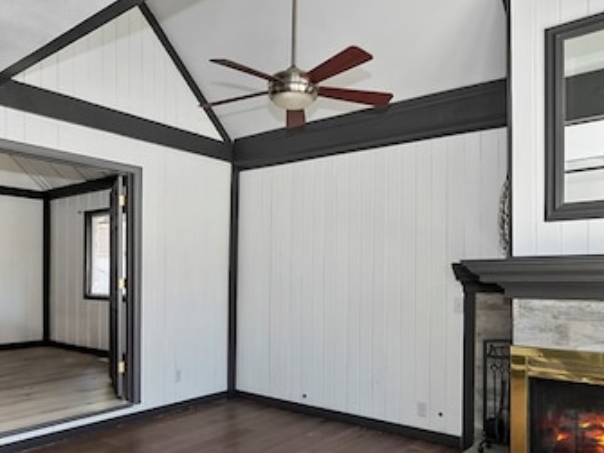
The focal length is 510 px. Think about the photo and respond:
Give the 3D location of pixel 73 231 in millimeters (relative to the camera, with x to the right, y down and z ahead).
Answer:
(-3905, 121, 8590)

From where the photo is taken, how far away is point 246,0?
4.51 m

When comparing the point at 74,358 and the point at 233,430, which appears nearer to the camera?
the point at 233,430

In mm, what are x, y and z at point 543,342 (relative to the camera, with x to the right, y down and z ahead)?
(1494, 728, 3169)

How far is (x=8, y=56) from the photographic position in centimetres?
329

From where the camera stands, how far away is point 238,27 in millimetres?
4722

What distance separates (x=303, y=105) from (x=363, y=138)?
1586mm

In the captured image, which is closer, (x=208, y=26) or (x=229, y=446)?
(x=229, y=446)

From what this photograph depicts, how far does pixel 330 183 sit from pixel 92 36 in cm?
247

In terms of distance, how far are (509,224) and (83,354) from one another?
274 inches

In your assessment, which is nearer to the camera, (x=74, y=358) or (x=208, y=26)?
(x=208, y=26)

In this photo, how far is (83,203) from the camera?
8.47 metres

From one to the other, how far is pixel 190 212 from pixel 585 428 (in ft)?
12.7

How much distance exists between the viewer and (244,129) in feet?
18.3

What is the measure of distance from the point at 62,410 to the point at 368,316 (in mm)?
2939

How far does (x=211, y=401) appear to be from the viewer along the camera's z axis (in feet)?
17.3

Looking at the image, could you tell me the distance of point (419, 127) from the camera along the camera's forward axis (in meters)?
4.50

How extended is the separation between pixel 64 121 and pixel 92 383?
10.1 feet

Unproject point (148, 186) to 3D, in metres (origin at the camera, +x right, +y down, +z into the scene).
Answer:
(-1.47, -0.36, 4.89)

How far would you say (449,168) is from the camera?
4308 millimetres

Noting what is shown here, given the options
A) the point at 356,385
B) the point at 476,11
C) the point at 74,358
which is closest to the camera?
the point at 476,11

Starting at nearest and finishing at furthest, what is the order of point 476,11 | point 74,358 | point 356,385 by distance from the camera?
point 476,11, point 356,385, point 74,358

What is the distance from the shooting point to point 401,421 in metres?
4.32
